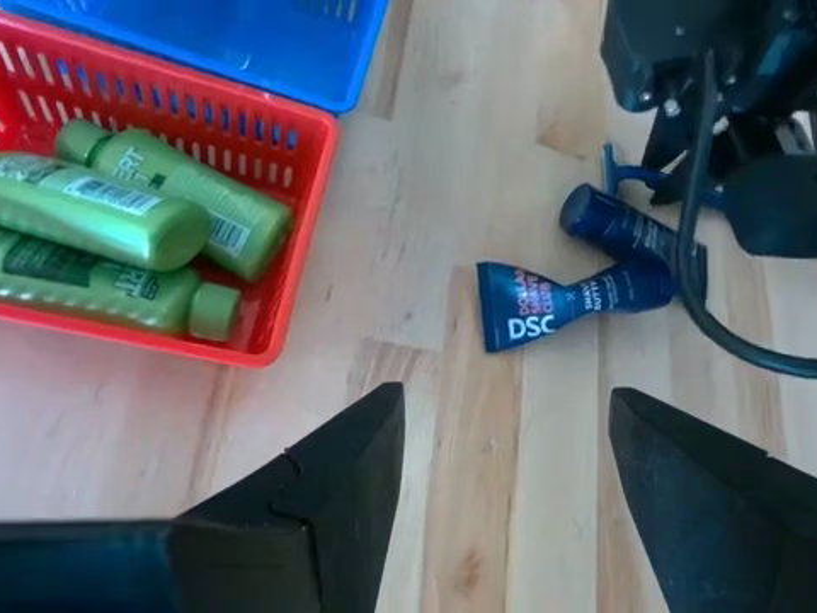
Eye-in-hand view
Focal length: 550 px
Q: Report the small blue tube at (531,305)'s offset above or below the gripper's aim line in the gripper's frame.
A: 3.5 centimeters down
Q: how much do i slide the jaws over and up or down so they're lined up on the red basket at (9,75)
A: 19.5 centimeters to the left; 7.0 centimeters up
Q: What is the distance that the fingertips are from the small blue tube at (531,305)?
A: approximately 16.8 centimeters
